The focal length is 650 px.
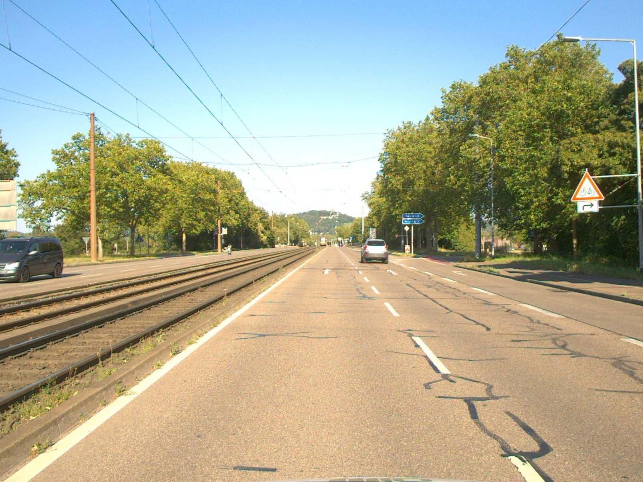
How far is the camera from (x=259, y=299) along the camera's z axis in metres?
17.2

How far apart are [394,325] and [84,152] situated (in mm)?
62559

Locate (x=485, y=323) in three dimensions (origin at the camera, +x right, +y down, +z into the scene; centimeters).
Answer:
(312, 149, 1225)

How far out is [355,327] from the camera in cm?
1163

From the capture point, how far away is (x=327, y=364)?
26.7ft

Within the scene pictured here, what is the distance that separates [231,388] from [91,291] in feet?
56.6

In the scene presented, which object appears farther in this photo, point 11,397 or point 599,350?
point 599,350

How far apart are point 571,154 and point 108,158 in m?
55.5

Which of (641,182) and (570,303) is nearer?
(570,303)

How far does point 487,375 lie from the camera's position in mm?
7515

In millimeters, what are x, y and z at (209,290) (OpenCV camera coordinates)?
(-3905, 1651, 22858)

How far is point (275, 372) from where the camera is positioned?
7.67 metres

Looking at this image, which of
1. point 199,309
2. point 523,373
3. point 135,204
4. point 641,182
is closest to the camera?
point 523,373

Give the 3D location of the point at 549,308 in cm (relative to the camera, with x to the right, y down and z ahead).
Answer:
(535, 151, 1501)

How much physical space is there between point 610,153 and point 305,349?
20617mm

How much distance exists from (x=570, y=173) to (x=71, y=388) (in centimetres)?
2402

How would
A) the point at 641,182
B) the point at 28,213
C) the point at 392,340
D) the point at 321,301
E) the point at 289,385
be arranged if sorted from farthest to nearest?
1. the point at 28,213
2. the point at 641,182
3. the point at 321,301
4. the point at 392,340
5. the point at 289,385

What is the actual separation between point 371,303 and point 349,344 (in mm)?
6718

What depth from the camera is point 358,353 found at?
889cm

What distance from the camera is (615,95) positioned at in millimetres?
35811

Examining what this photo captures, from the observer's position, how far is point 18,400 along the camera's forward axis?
6520 millimetres

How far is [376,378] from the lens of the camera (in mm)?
7376

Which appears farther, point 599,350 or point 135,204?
point 135,204
